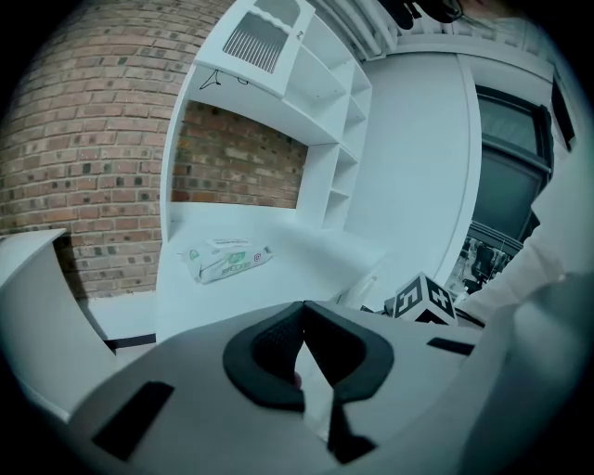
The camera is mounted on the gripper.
Input: Work out whether the wipes pack at (225,260) or the spot at pixel (418,286) is the more distant one.
Output: The wipes pack at (225,260)
Input: Can you estimate how far the spot at pixel (307,189) is from the wipes pack at (225,260)? Use m.
Output: 0.690 m
Input: Of the spot at pixel (273,301) and the spot at pixel (200,208), which lies nearer to the camera?
Output: The spot at pixel (273,301)
Input: So which is further, the spot at pixel (303,292) or the spot at pixel (307,189)?
Output: The spot at pixel (307,189)
Input: How far is the spot at pixel (187,198) from me, looking through this camera? Use m.
Output: 0.520 m
Input: At what distance from the camera does the spot at pixel (402,174) appear? Use m.
Output: 0.861 m
